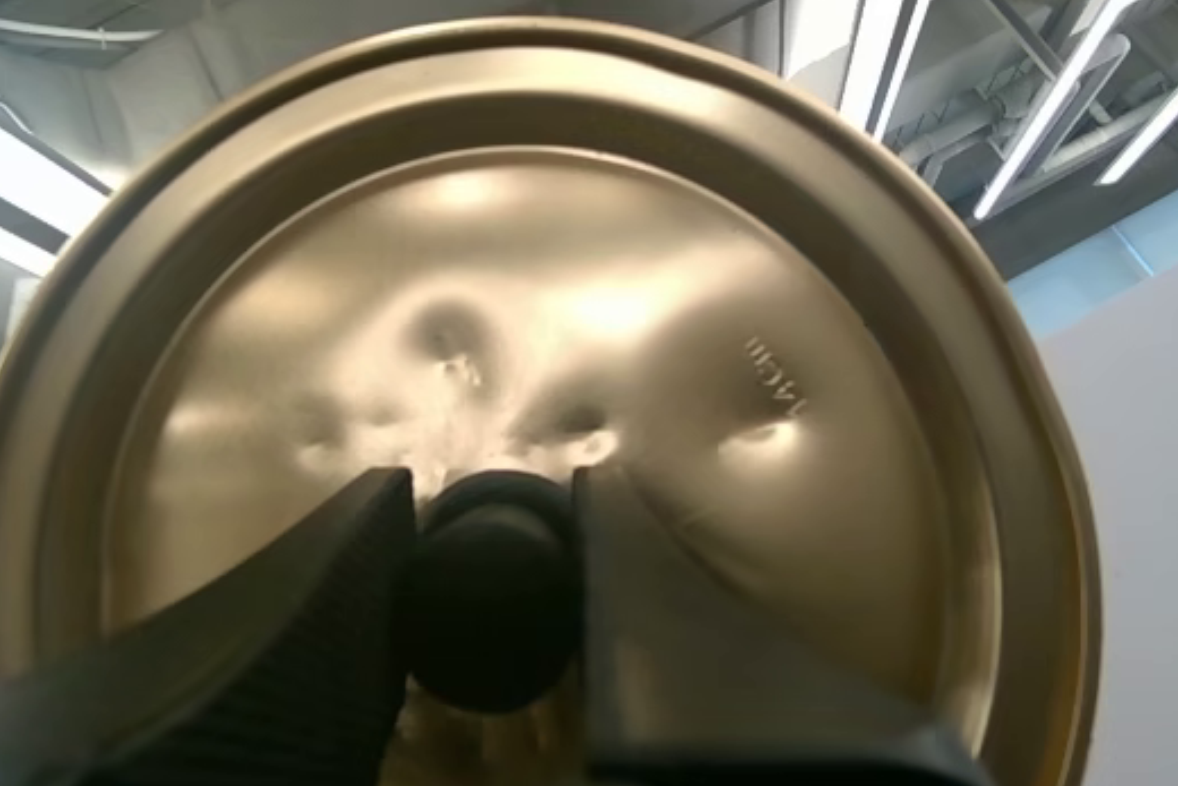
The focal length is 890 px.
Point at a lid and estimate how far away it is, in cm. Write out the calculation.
Location: (551, 248)
Opposite edges: (24, 322), (1075, 460)
Span in pixels = sqrt((1075 - 24)^2 + (460 - 322)^2) = 1060 px
Actual span ≈ 16.1 cm
Distance from the camera = focal length * actual span / span in pixels = 890 * 16.1 / 1060 = 13.5 cm
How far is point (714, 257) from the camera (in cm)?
14.1
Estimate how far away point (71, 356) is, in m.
0.14
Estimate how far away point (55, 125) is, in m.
1.11
